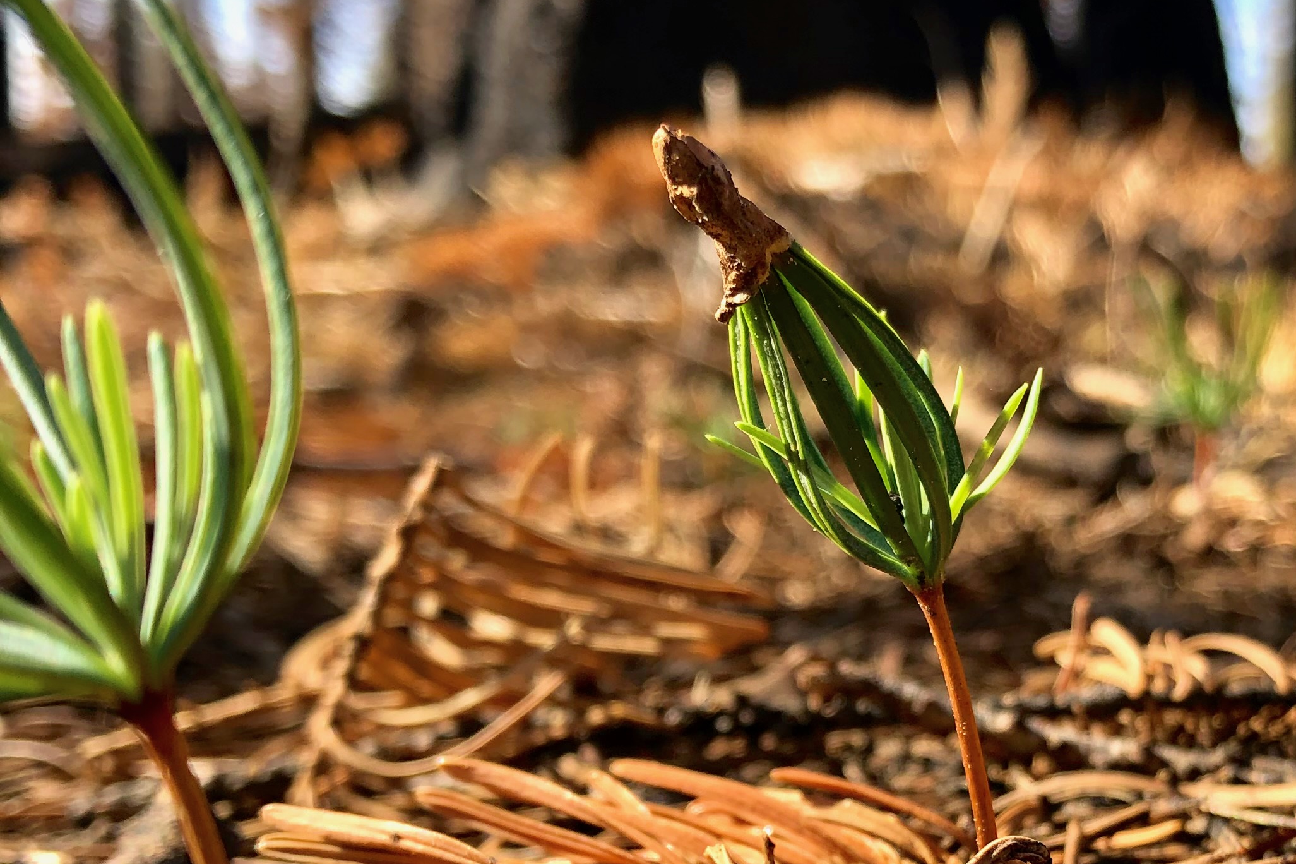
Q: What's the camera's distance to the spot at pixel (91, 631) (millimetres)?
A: Depth: 124 mm.
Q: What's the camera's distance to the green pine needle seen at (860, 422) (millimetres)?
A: Depth: 149 mm.
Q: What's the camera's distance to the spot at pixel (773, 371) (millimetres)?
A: Depth: 145 mm.
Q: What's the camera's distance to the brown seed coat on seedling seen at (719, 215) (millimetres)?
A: Depth: 135 mm.
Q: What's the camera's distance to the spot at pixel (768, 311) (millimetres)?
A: Depth: 144 mm.
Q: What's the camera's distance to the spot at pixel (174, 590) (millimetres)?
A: Depth: 129 mm.
